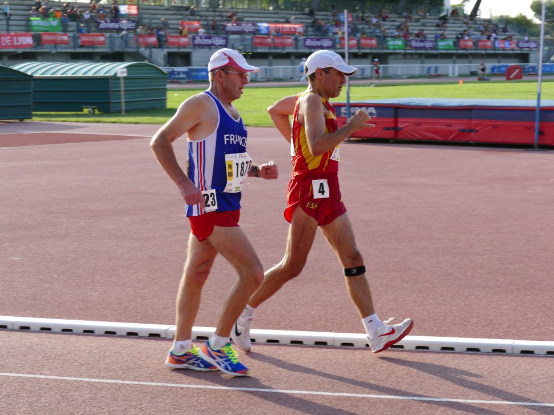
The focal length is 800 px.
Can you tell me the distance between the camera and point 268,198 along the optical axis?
1169cm

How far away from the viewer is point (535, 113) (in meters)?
17.3

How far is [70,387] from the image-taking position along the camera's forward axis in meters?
4.61

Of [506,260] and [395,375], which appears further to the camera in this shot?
[506,260]

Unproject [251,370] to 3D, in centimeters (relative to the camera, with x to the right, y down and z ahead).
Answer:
(-16, 100, 494)

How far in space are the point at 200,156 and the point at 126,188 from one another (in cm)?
827

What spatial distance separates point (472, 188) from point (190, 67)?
45491 mm

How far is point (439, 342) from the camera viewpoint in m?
5.29

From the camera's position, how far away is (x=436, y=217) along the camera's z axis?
10079 millimetres

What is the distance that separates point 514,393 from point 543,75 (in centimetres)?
6970

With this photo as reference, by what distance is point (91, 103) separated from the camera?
3098 cm

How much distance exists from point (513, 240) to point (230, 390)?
4994 mm

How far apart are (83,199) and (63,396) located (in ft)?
24.9

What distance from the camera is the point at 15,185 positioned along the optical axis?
13.3 m

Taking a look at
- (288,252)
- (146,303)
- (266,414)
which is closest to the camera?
(266,414)

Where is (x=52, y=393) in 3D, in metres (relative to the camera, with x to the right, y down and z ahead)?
(-1.27, 1.05, 4.53)

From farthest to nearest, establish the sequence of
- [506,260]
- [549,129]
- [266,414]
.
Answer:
[549,129] → [506,260] → [266,414]

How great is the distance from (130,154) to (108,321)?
12132 mm

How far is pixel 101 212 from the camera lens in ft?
35.1

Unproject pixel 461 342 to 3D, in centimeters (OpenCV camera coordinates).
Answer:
(121, 89, 527)

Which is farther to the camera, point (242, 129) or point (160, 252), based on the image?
point (160, 252)

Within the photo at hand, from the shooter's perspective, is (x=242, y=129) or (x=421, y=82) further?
(x=421, y=82)

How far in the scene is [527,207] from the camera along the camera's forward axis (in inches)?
422
